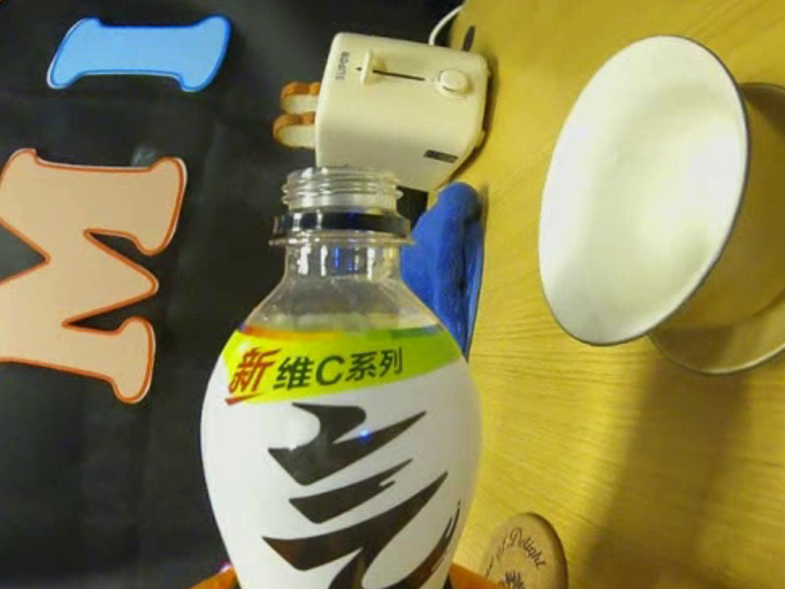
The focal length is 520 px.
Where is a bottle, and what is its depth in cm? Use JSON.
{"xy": [341, 412], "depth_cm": 8.2}
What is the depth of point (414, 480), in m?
0.084
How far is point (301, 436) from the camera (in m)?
0.082
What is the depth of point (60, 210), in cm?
66.4
